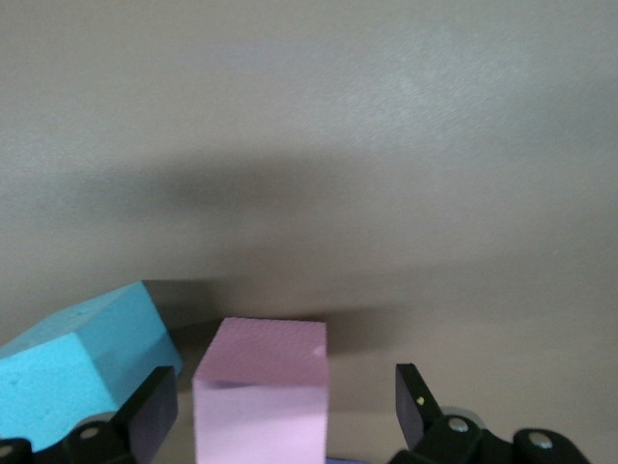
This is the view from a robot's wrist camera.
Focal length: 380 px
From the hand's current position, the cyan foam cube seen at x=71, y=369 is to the left.
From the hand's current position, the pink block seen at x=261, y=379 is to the left.
